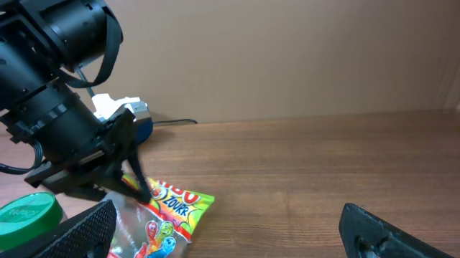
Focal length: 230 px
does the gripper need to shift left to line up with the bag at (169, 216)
Yep
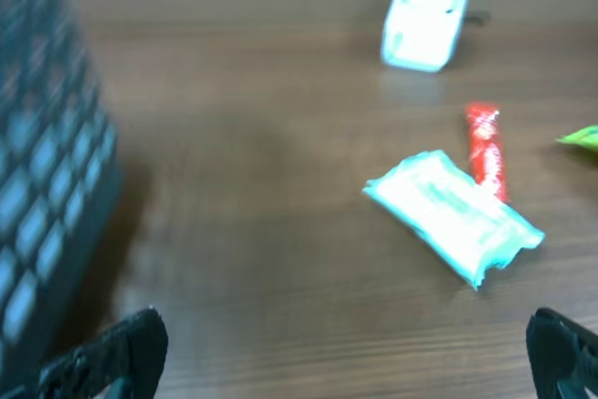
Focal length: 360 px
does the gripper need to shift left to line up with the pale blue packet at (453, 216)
Nope
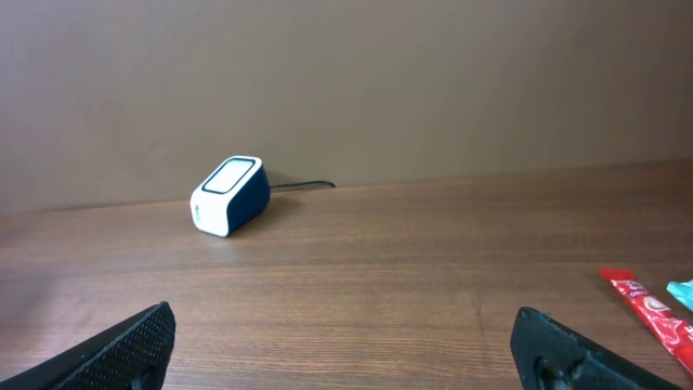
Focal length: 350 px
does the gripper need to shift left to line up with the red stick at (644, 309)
Nope
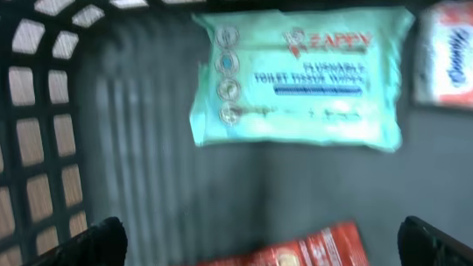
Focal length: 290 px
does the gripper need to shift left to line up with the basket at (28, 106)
Yep
